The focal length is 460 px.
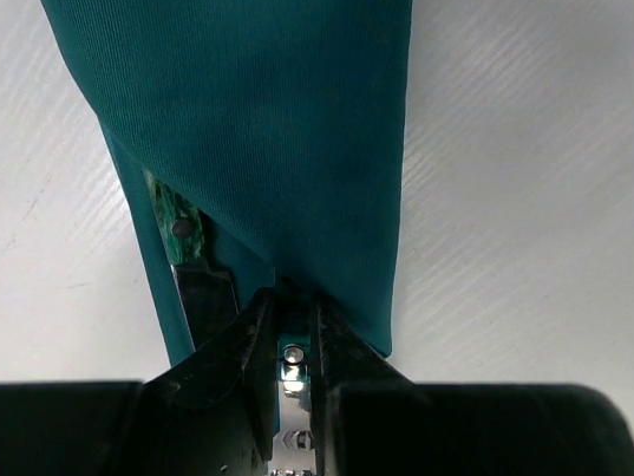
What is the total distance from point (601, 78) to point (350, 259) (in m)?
0.09

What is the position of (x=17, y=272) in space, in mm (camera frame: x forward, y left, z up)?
(165, 109, -12)

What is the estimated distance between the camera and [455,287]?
0.546 feet

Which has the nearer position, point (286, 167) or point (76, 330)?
point (286, 167)

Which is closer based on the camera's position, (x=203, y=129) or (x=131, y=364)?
(x=203, y=129)

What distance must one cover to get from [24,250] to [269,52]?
4.57 inches

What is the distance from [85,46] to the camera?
105 millimetres

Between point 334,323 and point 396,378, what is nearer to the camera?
point 396,378

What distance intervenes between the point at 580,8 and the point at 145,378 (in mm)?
198

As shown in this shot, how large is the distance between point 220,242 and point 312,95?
0.160 ft

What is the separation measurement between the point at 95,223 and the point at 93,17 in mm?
74

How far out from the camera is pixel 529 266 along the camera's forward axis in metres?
0.16

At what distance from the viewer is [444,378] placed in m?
0.19

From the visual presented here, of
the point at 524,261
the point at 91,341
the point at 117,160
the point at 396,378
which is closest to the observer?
the point at 396,378

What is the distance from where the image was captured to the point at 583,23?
0.403ft

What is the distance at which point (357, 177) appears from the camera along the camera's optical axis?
4.98 inches

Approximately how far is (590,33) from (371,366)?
0.11m

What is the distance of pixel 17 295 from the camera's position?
0.561 feet

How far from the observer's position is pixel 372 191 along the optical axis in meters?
0.13

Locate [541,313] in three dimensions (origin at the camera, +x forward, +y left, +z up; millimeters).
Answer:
(172, -84, -28)

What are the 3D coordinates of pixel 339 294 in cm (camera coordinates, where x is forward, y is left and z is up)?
(13.7, -0.7, -1.7)

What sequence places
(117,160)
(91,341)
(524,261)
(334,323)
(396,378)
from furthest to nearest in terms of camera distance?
(91,341)
(524,261)
(117,160)
(334,323)
(396,378)

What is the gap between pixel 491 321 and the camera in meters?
0.17
